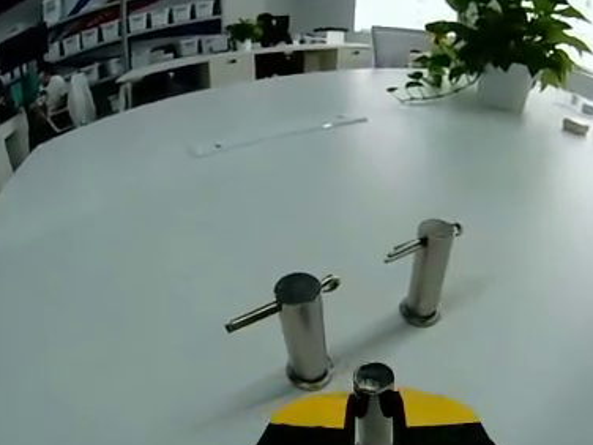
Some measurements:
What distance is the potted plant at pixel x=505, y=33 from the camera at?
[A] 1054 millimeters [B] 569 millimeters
B
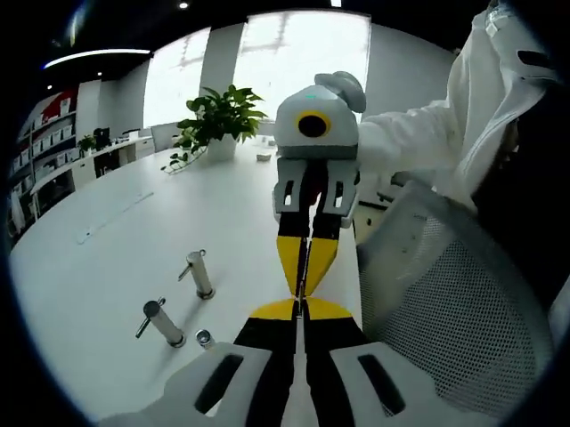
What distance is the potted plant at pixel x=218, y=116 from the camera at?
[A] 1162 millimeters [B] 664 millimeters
B
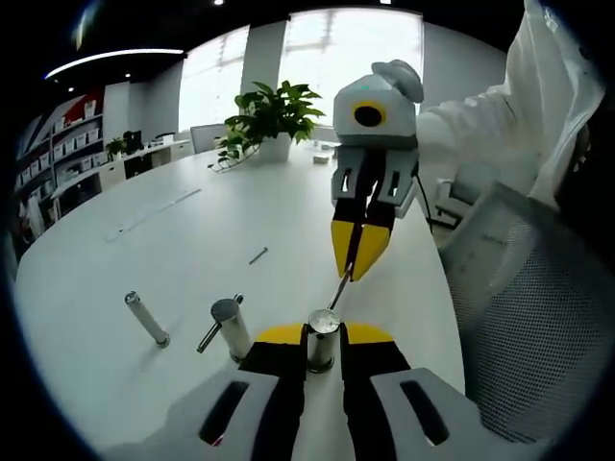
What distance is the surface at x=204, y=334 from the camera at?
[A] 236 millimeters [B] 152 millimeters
B
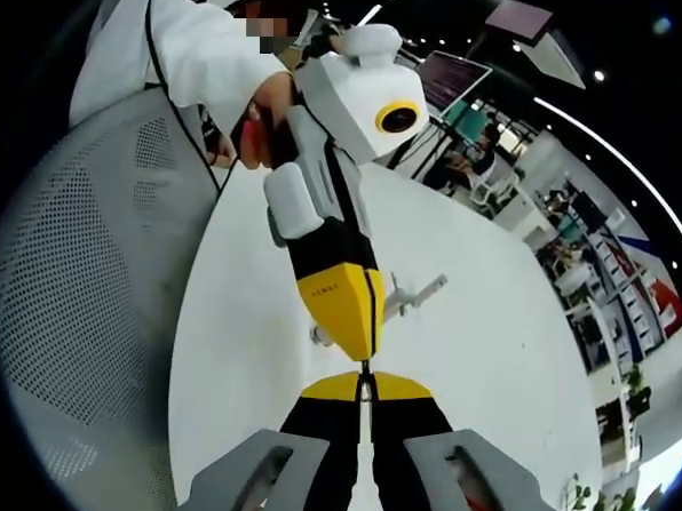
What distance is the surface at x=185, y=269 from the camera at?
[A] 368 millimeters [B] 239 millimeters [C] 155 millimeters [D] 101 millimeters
B
